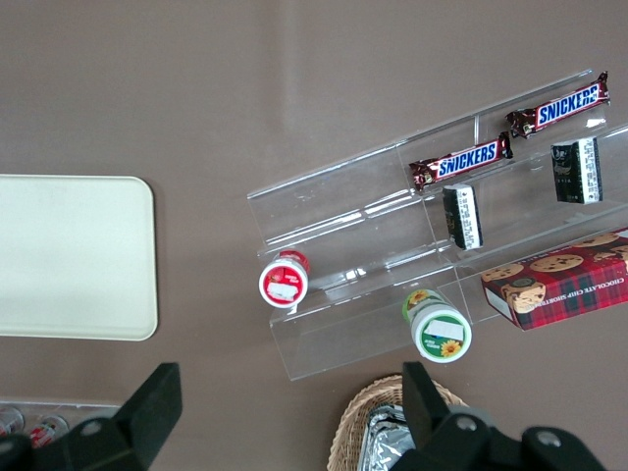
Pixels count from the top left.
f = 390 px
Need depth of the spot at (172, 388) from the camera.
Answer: It's about 5 inches away.
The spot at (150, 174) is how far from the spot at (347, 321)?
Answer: Looks like 14 inches.
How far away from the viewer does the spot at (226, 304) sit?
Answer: Somewhere near 24 inches.
